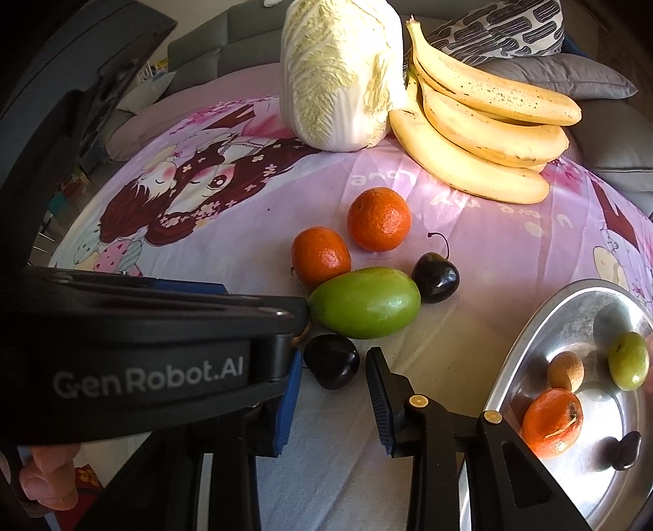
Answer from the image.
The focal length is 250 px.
Operator: How much distance lies between the point at (366, 193) and the point at (410, 118), point to point (centimeters)?
Robot: ~10.0cm
Operator: Is the point at (497, 347) out past 8.6cm from the camera?
Robot: Yes
Operator: Next, the distance between the point at (496, 268) and the point at (392, 402). (in centimeters)
Robot: ~11.8cm
Operator: Quick one: the point at (496, 268) nearer the lens than the point at (392, 402)?
Robot: No
Operator: Is it the point at (410, 118) or the point at (366, 193) that's closer to the camera?
Robot: The point at (366, 193)
Operator: Looking at this photo, is the point at (314, 121) or the point at (144, 338) farther from where the picture was taken?
Robot: The point at (314, 121)
Operator: Tell me the distance between the point at (314, 121) and the point at (497, 347). (in centimeters)
Robot: ~22.1cm
